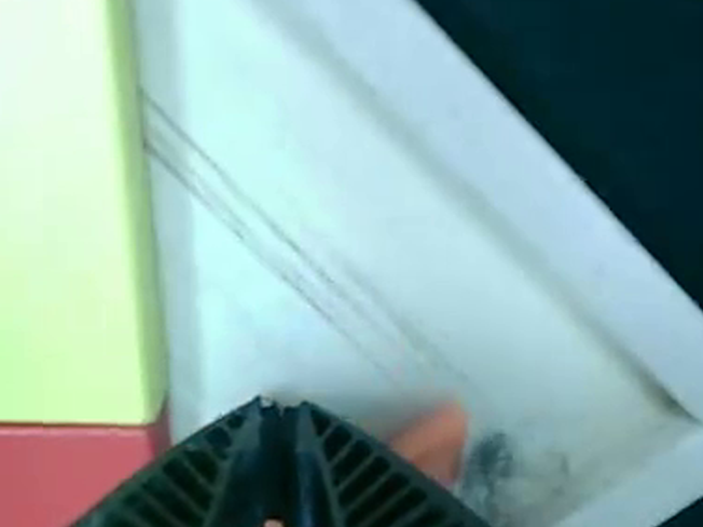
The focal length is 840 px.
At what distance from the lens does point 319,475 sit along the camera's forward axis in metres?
0.110

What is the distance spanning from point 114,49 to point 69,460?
5.9 cm

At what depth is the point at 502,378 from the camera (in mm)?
122

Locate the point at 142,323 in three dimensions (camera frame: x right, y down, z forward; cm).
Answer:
(-2.8, 0.8, 11.4)

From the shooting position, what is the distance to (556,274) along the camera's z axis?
11.6 cm

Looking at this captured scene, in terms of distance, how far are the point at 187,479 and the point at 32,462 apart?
1.11 inches

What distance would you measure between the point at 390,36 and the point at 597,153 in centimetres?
3.1

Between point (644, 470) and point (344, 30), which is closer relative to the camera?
point (344, 30)

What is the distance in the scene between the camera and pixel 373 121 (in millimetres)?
108

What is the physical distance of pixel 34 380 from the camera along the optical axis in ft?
0.381

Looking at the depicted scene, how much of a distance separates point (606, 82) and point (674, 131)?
0.036ft

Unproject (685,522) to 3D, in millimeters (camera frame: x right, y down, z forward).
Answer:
(52, 41, 133)

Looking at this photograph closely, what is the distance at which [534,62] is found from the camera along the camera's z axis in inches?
4.20

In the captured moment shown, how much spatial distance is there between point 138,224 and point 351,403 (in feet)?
0.131

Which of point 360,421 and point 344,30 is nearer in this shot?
point 344,30

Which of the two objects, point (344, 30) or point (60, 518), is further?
point (60, 518)

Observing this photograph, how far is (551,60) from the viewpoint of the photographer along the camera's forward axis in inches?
4.20

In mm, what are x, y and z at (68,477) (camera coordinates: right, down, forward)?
(-42, 31, 122)

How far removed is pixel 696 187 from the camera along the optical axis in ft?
0.370

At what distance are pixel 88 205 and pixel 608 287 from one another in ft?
0.229

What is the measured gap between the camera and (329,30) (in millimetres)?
103
